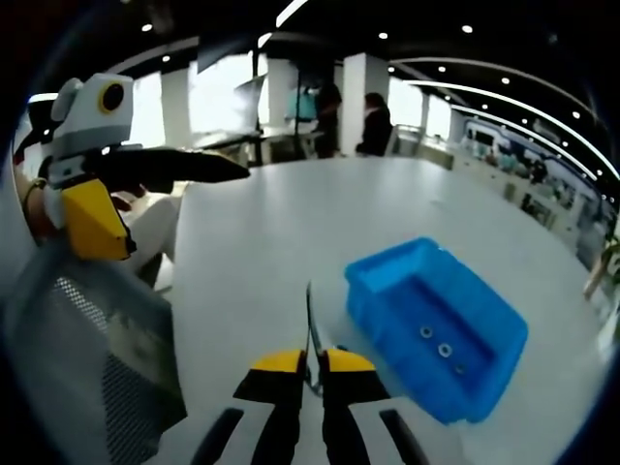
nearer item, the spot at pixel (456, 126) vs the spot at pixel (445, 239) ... the spot at pixel (445, 239)
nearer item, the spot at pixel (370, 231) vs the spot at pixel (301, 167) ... the spot at pixel (370, 231)
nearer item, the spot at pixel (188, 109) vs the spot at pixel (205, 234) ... the spot at pixel (205, 234)
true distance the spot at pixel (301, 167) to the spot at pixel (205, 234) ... 44 cm
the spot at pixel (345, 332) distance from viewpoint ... 18 cm
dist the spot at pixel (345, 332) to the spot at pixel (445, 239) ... 27 cm
